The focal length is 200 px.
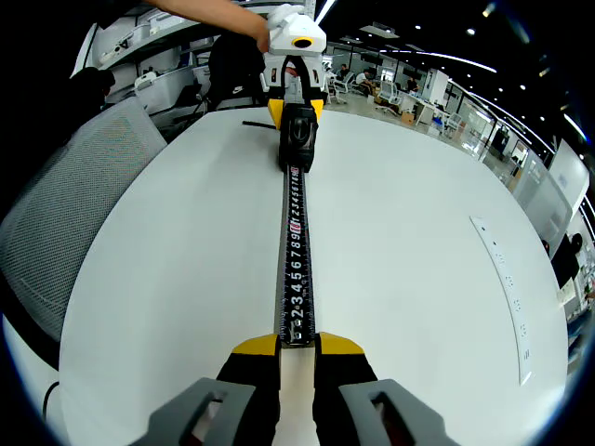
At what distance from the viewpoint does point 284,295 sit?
5.37 inches

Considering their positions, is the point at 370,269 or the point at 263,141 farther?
the point at 263,141

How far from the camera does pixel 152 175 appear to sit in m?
0.24

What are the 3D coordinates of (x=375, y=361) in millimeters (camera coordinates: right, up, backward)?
(56, -92, -115)

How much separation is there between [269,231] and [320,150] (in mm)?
193

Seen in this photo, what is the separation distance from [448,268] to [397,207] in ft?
0.31

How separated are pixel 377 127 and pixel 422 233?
0.37 meters

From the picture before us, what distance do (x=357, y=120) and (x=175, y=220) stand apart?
51.2 cm

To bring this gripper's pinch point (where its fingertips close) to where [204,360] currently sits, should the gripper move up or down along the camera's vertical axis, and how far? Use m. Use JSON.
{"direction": "down", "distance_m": 0.027}

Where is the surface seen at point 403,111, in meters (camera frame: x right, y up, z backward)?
(2.272, 2.717, -3.174)

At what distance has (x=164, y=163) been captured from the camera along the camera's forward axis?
10.26 inches

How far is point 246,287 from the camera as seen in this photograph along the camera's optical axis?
0.15 meters

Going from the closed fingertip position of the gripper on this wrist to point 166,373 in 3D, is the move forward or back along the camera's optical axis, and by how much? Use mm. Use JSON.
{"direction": "back", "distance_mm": 31}

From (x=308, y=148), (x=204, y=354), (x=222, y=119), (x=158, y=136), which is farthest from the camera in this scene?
(x=222, y=119)

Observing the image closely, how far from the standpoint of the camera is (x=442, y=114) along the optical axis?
295.6cm

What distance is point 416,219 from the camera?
0.20 metres

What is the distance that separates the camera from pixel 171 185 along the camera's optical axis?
220 mm

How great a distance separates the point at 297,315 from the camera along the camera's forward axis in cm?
12.7

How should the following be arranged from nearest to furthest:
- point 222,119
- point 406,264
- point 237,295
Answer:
point 237,295 → point 406,264 → point 222,119

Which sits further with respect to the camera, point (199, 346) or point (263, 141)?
point (263, 141)

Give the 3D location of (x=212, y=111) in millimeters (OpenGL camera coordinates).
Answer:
(-507, 739, -896)

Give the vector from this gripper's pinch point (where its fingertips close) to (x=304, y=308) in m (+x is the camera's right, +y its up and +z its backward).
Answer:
(0.000, 0.012, -0.006)

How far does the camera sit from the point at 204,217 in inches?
7.32

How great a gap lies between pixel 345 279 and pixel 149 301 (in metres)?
0.17

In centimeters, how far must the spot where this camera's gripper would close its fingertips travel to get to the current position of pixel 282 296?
2.8

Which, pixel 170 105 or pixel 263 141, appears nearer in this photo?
pixel 263 141

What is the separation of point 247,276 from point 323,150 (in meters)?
0.24
